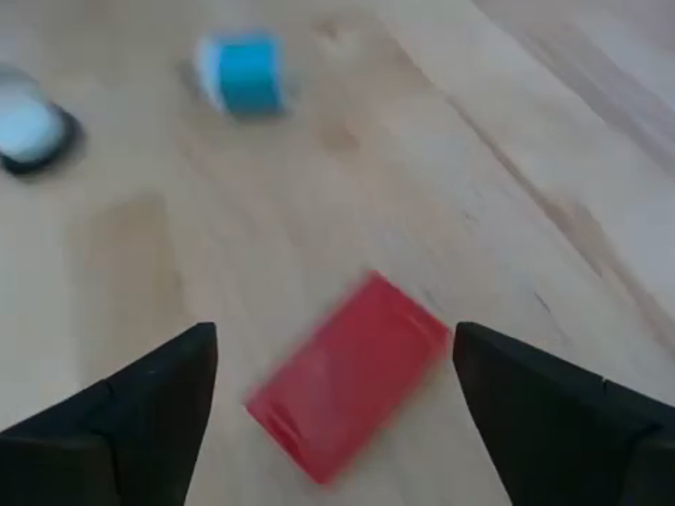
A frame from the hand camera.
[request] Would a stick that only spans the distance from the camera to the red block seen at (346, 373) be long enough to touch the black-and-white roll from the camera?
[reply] No.
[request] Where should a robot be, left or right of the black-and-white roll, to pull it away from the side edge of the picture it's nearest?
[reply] Right.
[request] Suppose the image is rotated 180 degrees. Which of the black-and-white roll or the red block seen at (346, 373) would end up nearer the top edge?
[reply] The red block.
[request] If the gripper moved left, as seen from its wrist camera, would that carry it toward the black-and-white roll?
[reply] Yes.
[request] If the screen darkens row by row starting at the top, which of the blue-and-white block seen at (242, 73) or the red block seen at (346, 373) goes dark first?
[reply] The blue-and-white block.
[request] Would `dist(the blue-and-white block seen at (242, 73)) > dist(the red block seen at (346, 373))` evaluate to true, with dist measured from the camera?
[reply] Yes.
